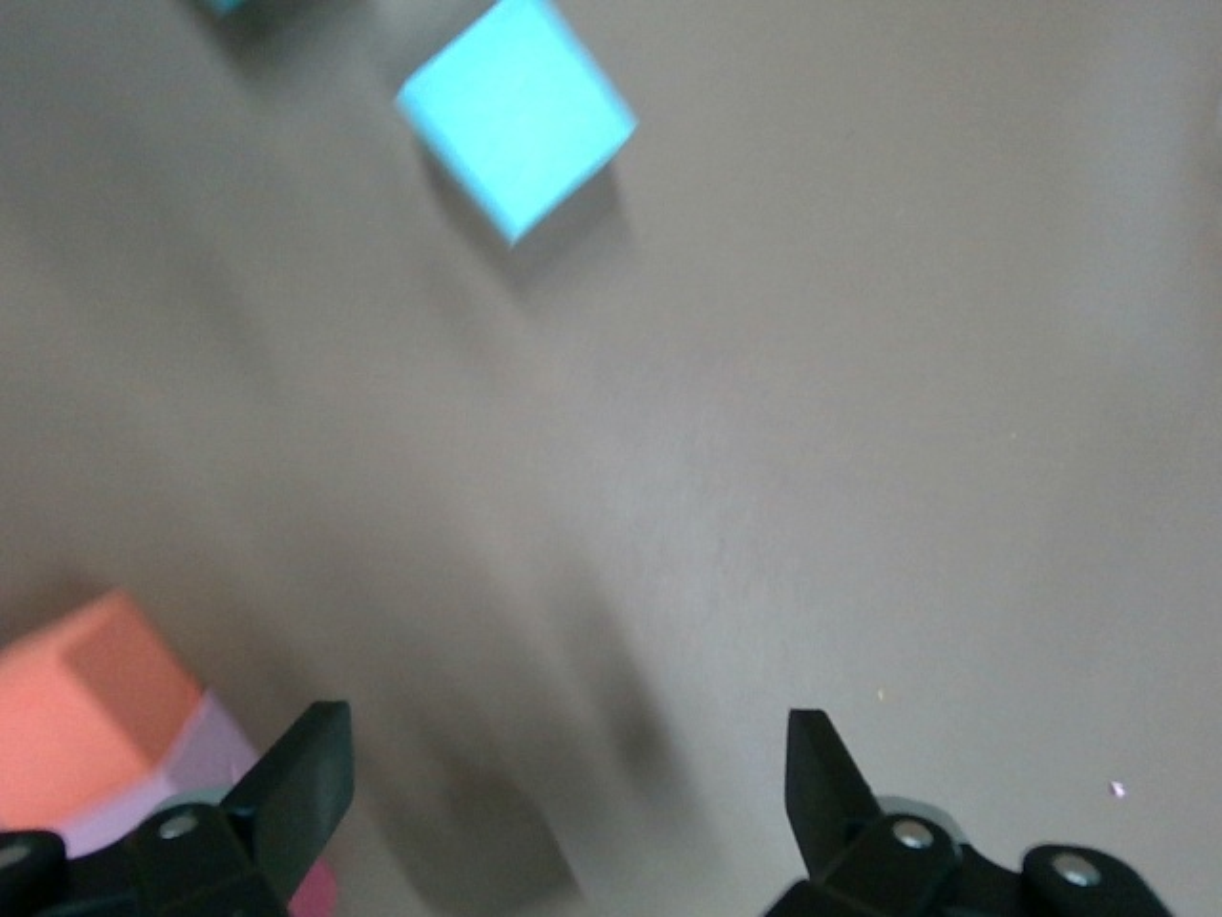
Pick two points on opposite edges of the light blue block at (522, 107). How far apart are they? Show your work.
Real span: about 6.2 cm
Edge pixels: (452, 168), (587, 53)
Apparent span = sqrt((587 - 452)^2 + (168 - 53)^2) = 177 px
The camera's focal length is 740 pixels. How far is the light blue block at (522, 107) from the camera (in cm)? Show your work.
Depth = focal length * real span / apparent span = 740 * 6.2 / 177 = 25.9 cm
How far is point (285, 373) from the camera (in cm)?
32.2
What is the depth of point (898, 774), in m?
0.431
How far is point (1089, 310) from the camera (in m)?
0.380
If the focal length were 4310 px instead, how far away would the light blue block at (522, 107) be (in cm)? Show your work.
Depth = focal length * real span / apparent span = 4310 * 6.2 / 177 = 151.0 cm
